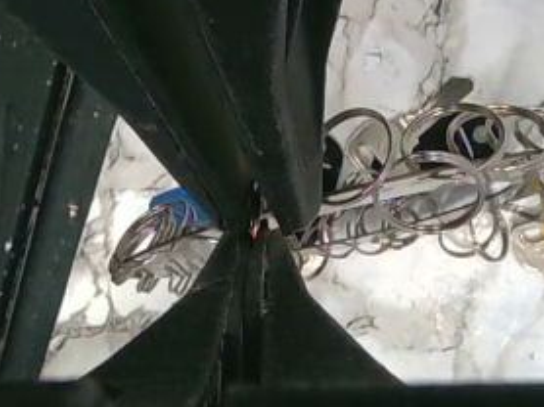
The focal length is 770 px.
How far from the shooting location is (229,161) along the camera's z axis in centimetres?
13.2

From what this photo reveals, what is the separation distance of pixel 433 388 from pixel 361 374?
4.9 centimetres

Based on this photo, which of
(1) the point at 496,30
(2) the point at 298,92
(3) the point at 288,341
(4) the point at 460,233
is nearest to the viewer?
(3) the point at 288,341

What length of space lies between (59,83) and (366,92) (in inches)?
5.04

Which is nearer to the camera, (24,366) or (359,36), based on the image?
(359,36)

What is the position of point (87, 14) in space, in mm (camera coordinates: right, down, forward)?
(-23, -23, 94)

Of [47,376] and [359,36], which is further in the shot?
[47,376]

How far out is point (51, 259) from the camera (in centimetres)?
34.7

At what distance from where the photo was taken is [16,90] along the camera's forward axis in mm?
319

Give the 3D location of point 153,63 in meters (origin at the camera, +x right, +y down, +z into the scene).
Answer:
(-0.016, -0.019, 0.105)

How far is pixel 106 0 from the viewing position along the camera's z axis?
0.09 m

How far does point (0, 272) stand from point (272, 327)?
0.28 m

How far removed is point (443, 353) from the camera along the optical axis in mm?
308

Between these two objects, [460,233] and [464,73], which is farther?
[460,233]

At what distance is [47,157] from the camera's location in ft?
1.08

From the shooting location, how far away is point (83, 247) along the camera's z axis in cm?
33.5

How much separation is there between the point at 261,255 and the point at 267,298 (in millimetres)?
23

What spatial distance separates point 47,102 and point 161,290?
0.302 ft

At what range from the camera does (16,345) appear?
369mm

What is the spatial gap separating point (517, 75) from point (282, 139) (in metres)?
0.17

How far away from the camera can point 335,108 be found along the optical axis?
28.4 cm

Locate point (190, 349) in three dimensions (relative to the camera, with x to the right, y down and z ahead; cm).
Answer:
(-0.9, 1.7, 9.1)

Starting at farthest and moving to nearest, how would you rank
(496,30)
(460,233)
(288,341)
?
1. (460,233)
2. (496,30)
3. (288,341)
